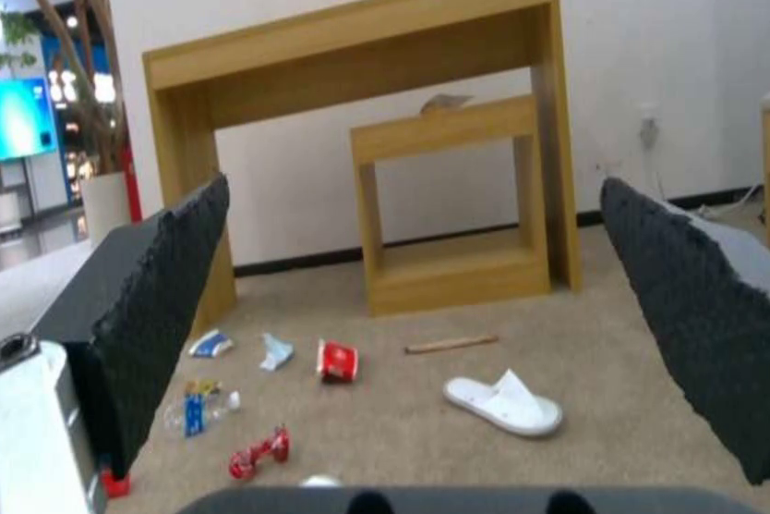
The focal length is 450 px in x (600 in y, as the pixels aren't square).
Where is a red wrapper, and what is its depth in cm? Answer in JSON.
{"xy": [336, 359], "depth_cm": 115.3}
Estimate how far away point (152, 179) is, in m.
2.23
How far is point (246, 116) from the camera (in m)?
1.86
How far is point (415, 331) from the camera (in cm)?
133.1
